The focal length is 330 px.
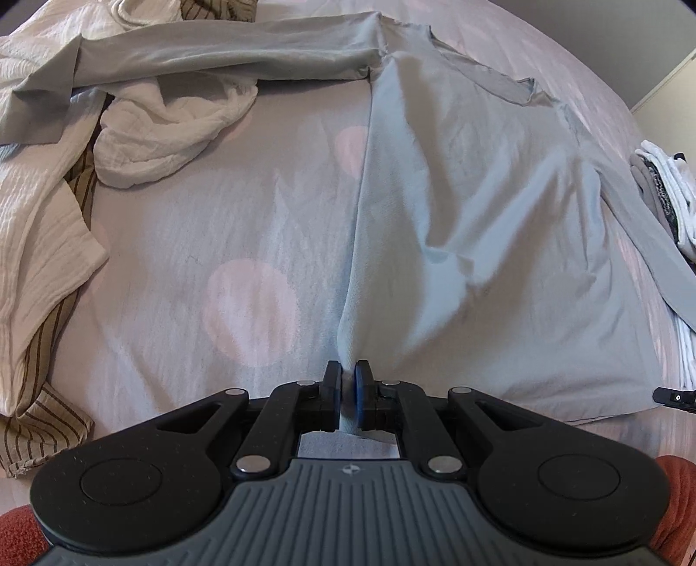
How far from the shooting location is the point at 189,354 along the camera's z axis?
0.629 ft

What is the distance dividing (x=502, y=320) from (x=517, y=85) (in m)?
0.451

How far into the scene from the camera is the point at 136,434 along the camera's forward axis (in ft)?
0.199

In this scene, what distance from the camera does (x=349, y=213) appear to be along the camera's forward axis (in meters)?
0.255

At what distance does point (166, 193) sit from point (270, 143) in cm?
9.8

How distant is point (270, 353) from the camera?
20.7 centimetres

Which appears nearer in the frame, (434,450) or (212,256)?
(434,450)

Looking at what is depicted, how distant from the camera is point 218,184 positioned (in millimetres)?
234

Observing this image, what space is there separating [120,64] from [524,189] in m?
0.430

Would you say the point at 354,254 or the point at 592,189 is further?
the point at 592,189

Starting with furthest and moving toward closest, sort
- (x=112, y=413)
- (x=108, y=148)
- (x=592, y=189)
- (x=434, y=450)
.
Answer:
(x=592, y=189), (x=108, y=148), (x=112, y=413), (x=434, y=450)

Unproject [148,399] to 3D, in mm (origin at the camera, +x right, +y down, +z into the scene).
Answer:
(-130, 74, 173)

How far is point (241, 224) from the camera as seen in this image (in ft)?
0.752

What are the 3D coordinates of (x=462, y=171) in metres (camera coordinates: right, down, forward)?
(0.116, -0.115, 0.307)

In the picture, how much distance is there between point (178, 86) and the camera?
22.8 centimetres

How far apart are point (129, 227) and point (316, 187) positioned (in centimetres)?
15.2

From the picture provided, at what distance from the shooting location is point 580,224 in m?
0.350

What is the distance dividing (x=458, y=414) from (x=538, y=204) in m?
0.329

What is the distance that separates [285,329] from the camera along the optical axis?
0.704 feet

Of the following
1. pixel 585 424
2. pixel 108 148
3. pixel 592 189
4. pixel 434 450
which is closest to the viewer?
pixel 434 450

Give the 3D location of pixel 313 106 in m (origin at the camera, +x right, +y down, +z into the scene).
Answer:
(-0.034, -0.174, 0.287)

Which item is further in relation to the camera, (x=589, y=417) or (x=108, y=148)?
(x=589, y=417)

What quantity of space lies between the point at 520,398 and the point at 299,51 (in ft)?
1.234
